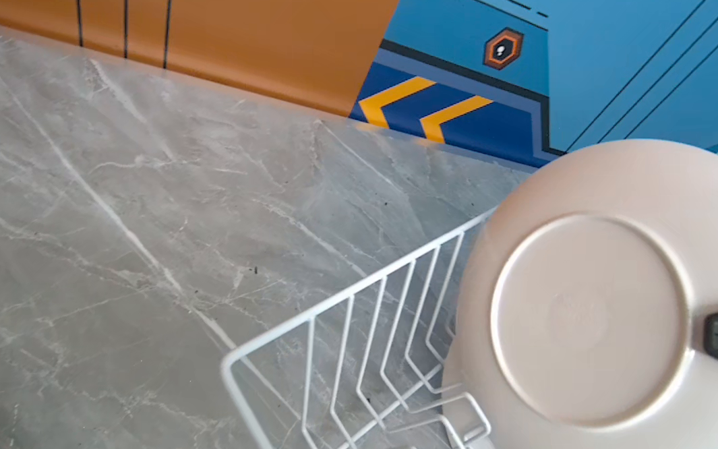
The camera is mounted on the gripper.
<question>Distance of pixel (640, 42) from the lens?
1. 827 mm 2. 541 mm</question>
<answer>2</answer>
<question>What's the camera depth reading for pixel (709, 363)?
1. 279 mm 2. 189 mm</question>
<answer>2</answer>
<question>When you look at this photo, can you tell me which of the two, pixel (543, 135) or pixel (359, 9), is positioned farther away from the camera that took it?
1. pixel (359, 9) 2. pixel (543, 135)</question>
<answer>2</answer>
